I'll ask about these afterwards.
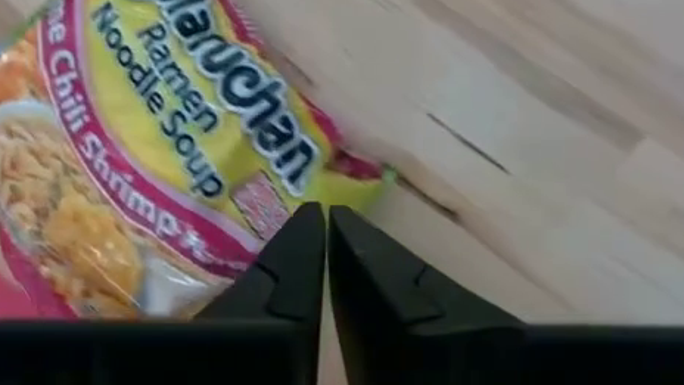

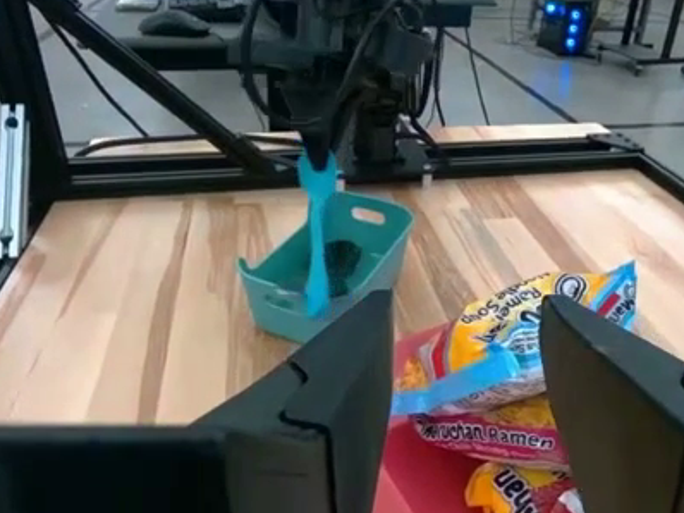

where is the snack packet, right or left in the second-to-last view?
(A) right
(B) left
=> (B) left
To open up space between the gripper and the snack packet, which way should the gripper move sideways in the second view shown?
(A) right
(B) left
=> (B) left
